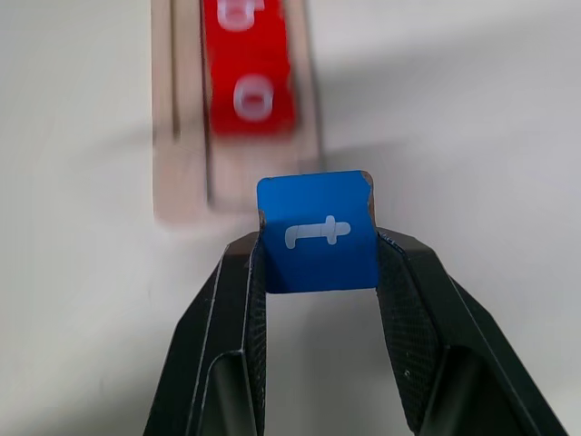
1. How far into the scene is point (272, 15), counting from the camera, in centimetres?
I'd say 14.1 centimetres.
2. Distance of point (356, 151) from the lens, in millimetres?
Somewhere near 149 millimetres.
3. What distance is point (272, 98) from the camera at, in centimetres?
Somewhere near 13.7 centimetres.
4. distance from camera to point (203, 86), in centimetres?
Its depth is about 14.7 centimetres.
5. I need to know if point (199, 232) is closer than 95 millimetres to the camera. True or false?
False.
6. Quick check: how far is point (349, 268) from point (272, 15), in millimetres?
About 108 millimetres.
